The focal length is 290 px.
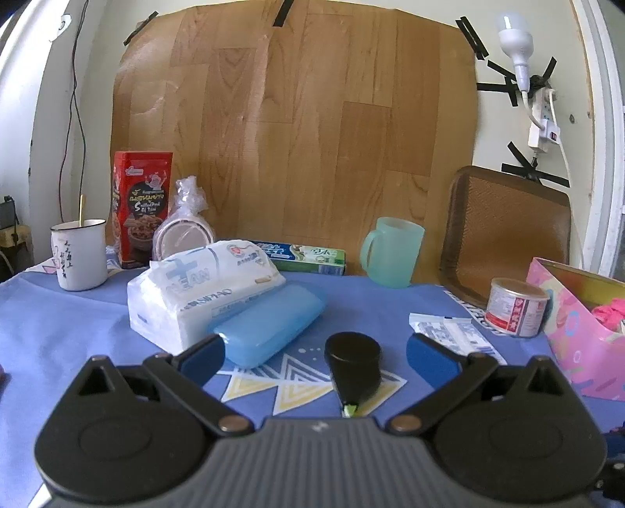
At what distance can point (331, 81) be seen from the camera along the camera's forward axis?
0.451 metres

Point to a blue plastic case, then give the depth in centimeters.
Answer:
(269, 328), 23.0 centimeters

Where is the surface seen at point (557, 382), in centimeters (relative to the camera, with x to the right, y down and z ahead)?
(7.6, 3.6, 6.4)

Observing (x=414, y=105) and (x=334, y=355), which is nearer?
(x=334, y=355)

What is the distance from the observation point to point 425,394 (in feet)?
0.659

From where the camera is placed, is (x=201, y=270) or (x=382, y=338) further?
(x=382, y=338)

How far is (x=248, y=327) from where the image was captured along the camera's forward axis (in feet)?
0.725

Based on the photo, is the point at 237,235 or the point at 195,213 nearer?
the point at 195,213

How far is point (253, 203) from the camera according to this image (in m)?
0.526

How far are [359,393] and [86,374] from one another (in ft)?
0.539

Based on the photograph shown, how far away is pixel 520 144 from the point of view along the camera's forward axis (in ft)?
1.549

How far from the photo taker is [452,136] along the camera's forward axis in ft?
1.555

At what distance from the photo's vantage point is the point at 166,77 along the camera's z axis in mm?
434

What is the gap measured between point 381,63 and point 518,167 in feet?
1.162

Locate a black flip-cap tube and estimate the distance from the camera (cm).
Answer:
[354,367], 21.1 cm

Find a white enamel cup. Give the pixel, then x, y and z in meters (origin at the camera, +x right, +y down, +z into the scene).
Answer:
(80, 253), at (-0.309, -0.019, 0.281)

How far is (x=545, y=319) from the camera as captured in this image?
0.296m

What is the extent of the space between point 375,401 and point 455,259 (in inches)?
15.83

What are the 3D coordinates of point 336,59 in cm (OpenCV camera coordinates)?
(3.2, -38.6, 43.7)

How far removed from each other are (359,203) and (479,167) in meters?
0.261
